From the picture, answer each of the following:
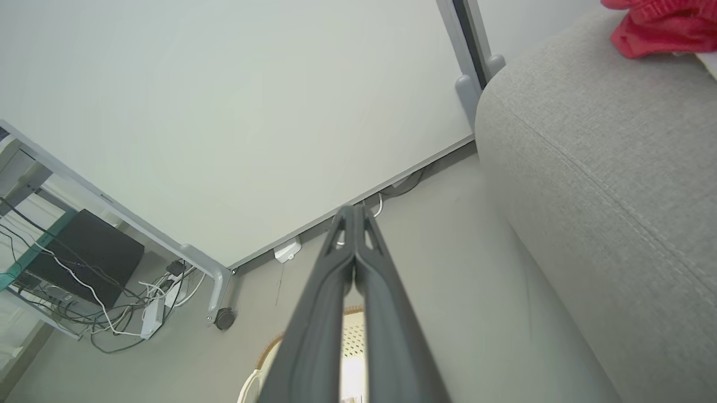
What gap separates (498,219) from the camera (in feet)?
2.024

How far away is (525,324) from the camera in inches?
17.93

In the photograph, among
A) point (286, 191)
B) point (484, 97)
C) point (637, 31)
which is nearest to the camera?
point (637, 31)

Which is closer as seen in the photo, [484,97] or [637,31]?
[637,31]

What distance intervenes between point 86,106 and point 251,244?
0.548m

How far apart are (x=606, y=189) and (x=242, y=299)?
998 mm

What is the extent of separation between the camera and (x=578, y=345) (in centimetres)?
39.9

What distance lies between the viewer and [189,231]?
848 mm

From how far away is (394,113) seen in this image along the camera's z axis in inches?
26.57

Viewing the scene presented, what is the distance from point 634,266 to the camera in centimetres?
17.5

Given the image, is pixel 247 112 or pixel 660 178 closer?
pixel 660 178

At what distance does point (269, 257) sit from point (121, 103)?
2.082 feet

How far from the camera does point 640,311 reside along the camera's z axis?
172 mm

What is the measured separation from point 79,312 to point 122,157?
4.957ft

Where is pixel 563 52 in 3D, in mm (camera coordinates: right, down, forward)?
(239, -170, 305)

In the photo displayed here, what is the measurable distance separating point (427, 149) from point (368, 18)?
0.350 meters

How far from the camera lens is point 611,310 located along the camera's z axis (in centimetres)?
20.3

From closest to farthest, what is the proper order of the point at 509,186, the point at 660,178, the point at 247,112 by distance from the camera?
1. the point at 660,178
2. the point at 509,186
3. the point at 247,112

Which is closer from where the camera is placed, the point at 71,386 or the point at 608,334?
the point at 608,334

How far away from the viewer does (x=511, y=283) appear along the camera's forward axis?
0.511 meters

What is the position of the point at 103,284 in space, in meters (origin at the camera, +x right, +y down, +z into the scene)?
(-1.462, 0.498, 1.522)

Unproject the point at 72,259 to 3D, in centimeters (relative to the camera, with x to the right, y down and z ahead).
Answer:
(-155.4, 33.2, 142.2)

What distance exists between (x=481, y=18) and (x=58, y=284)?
2.110m
